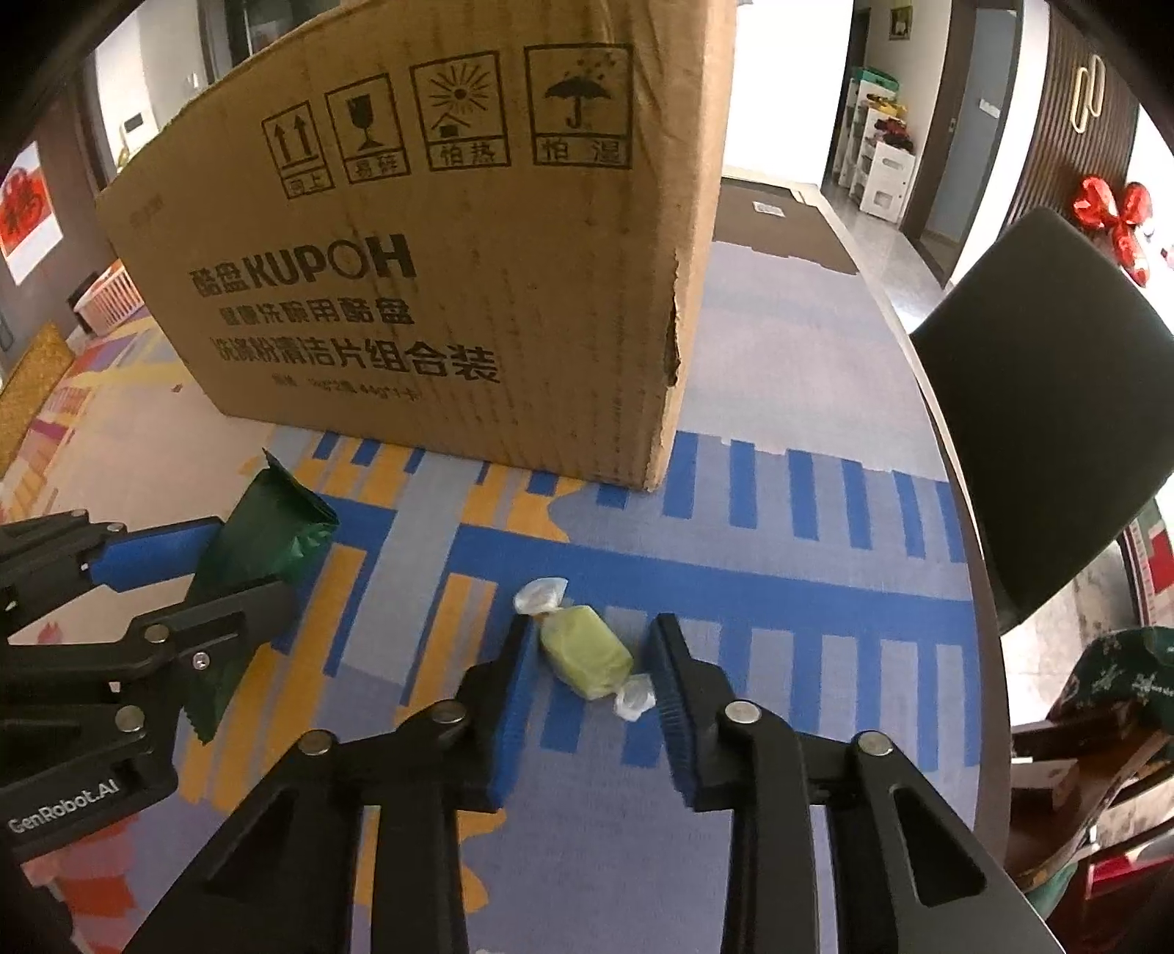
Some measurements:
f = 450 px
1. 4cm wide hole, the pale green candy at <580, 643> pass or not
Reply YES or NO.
YES
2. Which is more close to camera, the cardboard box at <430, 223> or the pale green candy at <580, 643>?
cardboard box
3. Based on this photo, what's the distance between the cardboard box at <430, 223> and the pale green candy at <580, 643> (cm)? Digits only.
10.7
